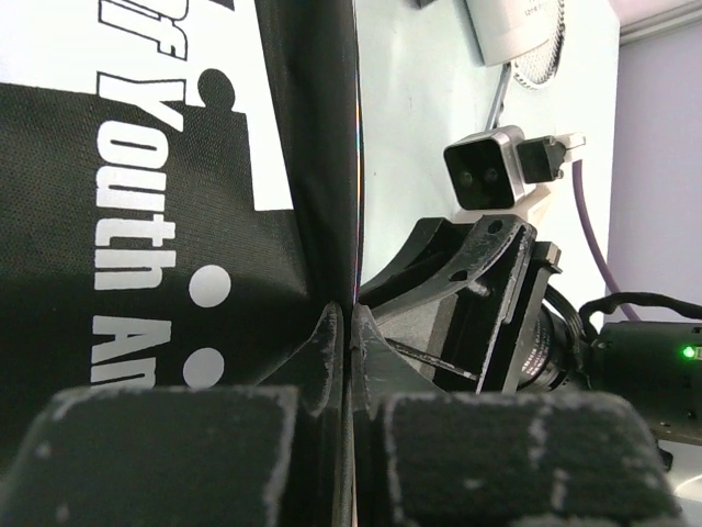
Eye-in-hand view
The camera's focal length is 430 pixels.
What's the range from the camera to pixel [330, 363]? 9.5 cm.
How far from pixel [404, 458] is pixel [394, 62]? 40.1 cm.
Camera distance of pixel [394, 62]? 38.2 cm.
